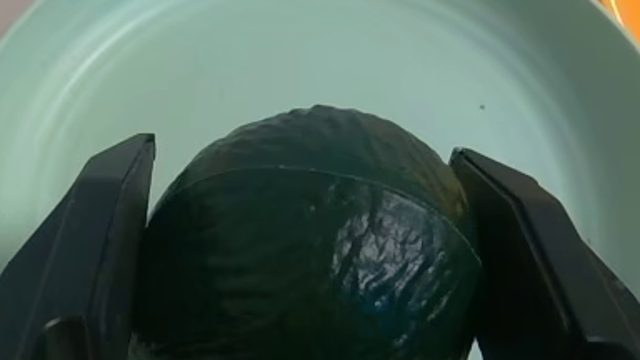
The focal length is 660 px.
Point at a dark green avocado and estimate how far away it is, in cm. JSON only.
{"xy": [304, 270], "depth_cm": 8.8}
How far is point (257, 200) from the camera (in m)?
0.092
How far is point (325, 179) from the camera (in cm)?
9.2
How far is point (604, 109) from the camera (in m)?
0.177
